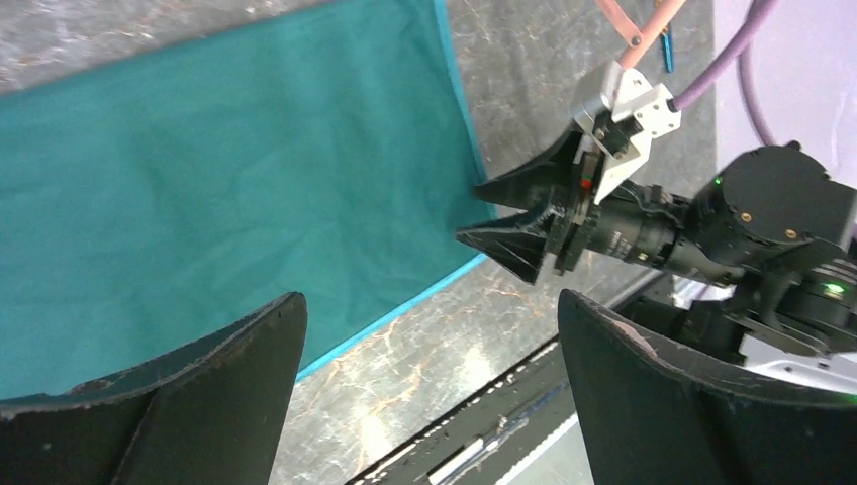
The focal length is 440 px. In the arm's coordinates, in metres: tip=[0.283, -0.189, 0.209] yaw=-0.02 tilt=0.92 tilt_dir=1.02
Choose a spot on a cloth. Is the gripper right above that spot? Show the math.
Cloth: pixel (242, 169)
Going straight down, the gripper lands at: (278, 242)
Offset right in the image ~ -0.022 m
Offset up in the image ~ 0.052 m
Image right, in the arm's axes = (cos(yaw), sin(yaw)) = (cos(-0.02), sin(-0.02)) = (1.000, -0.020)
Image up, in the arm's axes = (-sin(yaw), cos(yaw)) = (0.020, 1.000)
Move = offset right * image right + offset up * image up = -0.022 * (1.000, -0.020) + 0.052 * (0.020, 1.000) = (-0.021, 0.052) m
Goal = tip + move = (0.283, -0.189) + (-0.021, 0.052) = (0.262, -0.137) m
Length of the move = sqrt((-0.021)**2 + 0.052**2) = 0.056 m
Lined up (within 0.02 m)? 0.056 >= 0.02, so no
